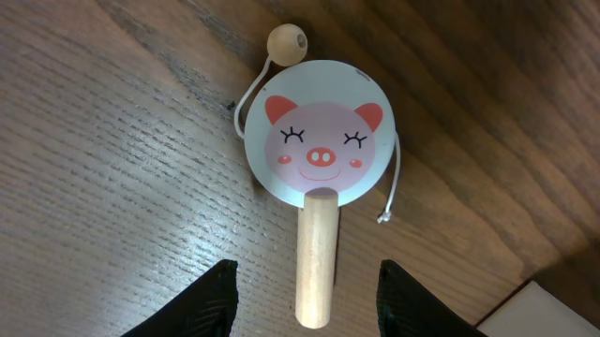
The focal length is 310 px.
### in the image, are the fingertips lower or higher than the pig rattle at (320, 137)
lower

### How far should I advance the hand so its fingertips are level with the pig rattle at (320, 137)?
2.3 centimetres

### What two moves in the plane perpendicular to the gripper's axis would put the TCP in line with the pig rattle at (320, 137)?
right by 0.7 centimetres; up by 3.8 centimetres

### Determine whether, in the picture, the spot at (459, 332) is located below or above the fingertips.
below

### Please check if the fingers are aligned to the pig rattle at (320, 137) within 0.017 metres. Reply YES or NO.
NO

